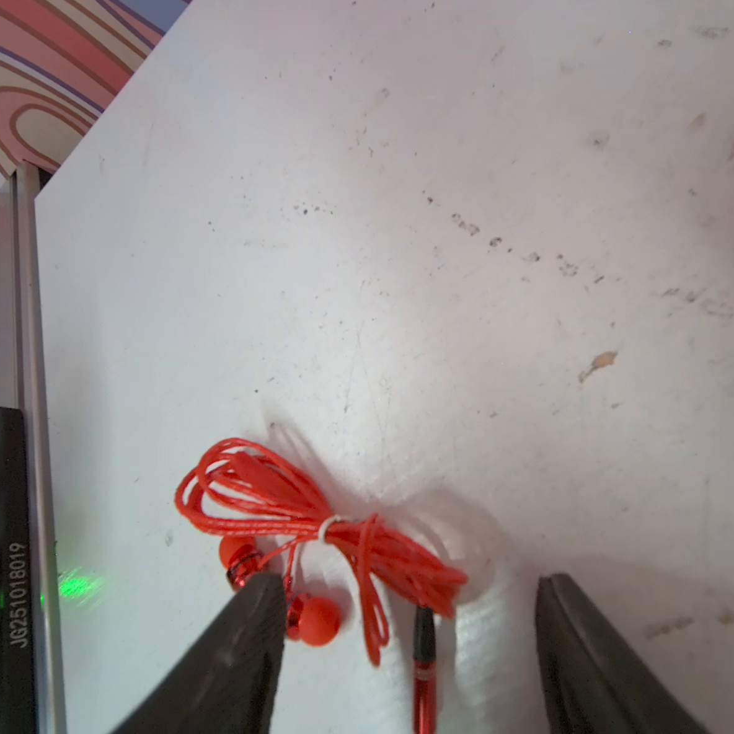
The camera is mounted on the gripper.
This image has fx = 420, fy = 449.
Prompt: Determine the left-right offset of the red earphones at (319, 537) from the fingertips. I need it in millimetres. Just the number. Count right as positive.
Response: -30

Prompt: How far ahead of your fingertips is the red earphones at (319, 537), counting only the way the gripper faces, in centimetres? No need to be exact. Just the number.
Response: 3

